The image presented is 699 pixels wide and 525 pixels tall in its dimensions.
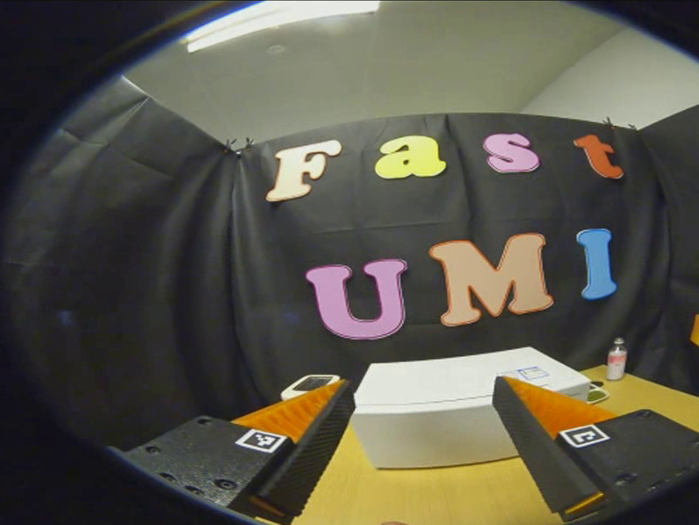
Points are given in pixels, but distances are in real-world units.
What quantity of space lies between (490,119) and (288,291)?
35.97 inches

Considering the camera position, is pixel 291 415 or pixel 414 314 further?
pixel 414 314

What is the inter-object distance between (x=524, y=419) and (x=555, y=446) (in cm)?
2.5

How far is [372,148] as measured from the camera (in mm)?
833

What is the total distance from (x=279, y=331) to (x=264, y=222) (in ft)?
1.331

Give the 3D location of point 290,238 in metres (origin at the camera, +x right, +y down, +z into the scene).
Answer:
(-0.193, -0.086, 0.885)

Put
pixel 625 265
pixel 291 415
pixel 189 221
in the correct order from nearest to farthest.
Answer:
pixel 291 415 → pixel 625 265 → pixel 189 221

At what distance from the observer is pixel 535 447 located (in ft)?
0.185

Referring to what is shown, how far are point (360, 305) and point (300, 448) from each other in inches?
28.92

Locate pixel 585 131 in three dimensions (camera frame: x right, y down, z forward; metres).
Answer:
(0.755, -0.547, 0.603)

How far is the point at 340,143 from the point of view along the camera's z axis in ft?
2.837

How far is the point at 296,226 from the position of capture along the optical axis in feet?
2.891

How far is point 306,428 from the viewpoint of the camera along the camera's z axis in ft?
0.284

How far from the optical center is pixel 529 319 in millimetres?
646

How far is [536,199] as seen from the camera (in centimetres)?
66.5

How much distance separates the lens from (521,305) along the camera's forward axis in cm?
65.7

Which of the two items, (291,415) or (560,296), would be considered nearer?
(291,415)

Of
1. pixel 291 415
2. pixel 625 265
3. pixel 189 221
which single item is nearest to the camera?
pixel 291 415

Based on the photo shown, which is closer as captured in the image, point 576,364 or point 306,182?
point 576,364

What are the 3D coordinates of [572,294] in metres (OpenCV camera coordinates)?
(0.631, 0.098, 0.609)

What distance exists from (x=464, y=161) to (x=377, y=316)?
1.920 ft

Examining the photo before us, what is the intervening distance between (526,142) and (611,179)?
1.066 ft

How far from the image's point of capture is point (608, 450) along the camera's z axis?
0.103 ft
